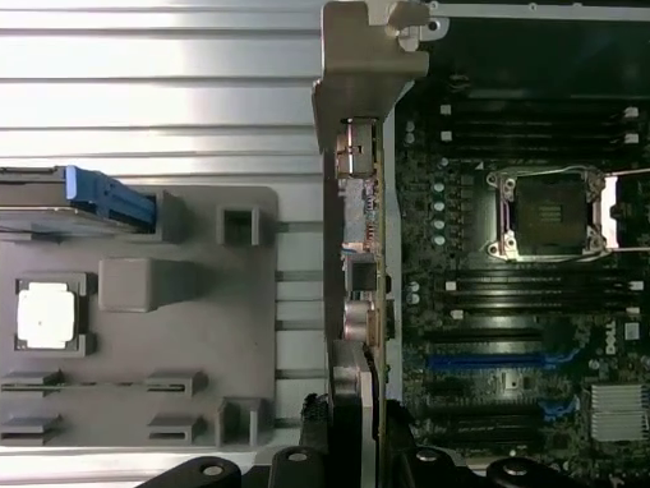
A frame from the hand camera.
* **range to the spot at pixel (109, 461):** 0.394 m
* **range to the spot at pixel (457, 433):** 0.385 m
* **sensor-to-spot at pixel (540, 134) distance:** 0.399 m
* **the spot at pixel (404, 70) camera distance:** 0.124 m
* **nearer item, the spot at pixel (3, 211) vs the spot at pixel (626, 226):** the spot at pixel (3, 211)
* **estimated depth of the spot at pixel (151, 171):** 0.411 m
